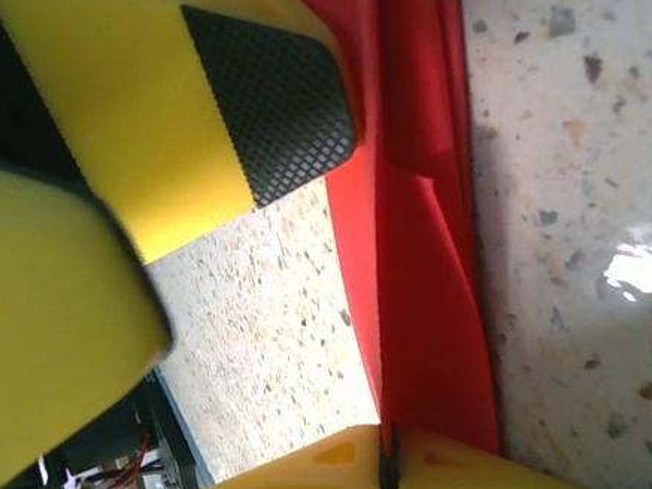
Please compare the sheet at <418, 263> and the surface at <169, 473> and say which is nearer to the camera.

In this photo, of the sheet at <418, 263> and the surface at <169, 473>, the one closer to the camera is the sheet at <418, 263>.

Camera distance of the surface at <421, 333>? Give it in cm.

The surface at <421, 333> is at a depth of 7.7 cm.

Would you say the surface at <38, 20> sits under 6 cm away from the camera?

no

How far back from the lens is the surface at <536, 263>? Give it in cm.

The surface at <536, 263> lies at roughly 6.5 cm from the camera.

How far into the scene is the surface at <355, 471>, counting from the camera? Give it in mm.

From the lens, the surface at <355, 471> is about 73 mm away.

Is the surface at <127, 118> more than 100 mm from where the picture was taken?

no

